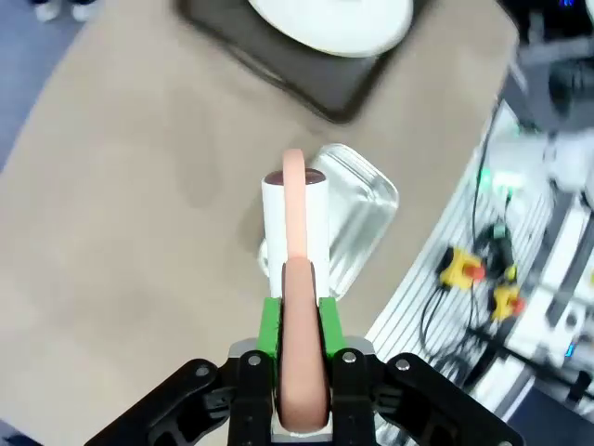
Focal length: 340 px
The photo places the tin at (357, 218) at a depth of four hundred seventy-six millimetres.
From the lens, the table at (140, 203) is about three hundred ninety-one millimetres away.
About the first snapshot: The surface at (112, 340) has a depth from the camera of four hundred five millimetres.
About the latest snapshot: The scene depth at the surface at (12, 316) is three hundred fifty-two millimetres.
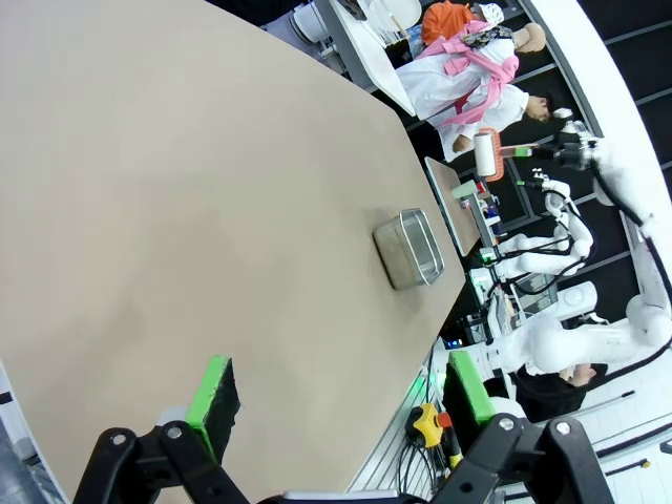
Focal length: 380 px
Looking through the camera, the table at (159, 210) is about two hundred sixty-two millimetres away.
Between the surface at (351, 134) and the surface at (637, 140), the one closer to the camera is the surface at (351, 134).
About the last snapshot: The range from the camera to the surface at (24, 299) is one hundred fifty-seven millimetres.
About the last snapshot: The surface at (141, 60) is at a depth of two hundred eighty-five millimetres.
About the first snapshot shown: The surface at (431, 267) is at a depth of seven hundred twenty-three millimetres.
